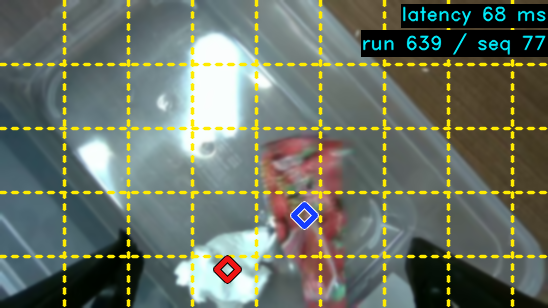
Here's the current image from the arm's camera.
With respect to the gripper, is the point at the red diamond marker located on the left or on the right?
Left.
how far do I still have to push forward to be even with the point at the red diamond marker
Roughly 5.5 cm.
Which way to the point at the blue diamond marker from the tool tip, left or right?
Right.
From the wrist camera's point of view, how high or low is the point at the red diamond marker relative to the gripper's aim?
Down: 7.1 cm.
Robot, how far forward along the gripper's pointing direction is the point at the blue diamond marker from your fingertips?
Roughly 7.6 cm.
